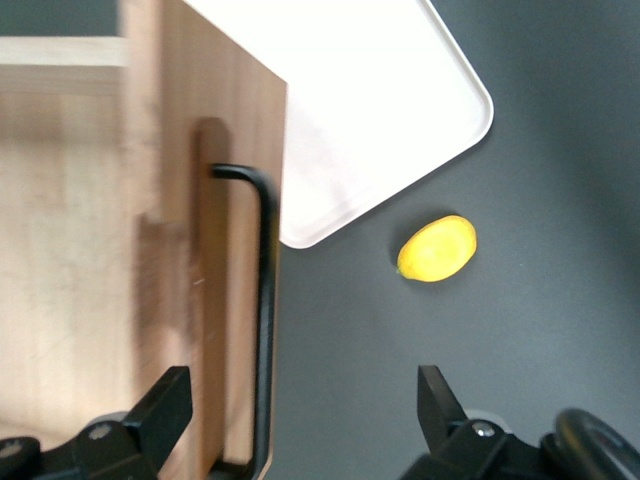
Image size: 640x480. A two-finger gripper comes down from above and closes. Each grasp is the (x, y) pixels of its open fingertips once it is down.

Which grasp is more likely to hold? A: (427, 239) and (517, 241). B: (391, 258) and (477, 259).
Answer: B

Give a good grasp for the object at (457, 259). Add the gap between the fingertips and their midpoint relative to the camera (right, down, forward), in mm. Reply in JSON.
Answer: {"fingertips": [[412, 222], [459, 274]], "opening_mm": 74, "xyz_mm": [119, 9, 410]}

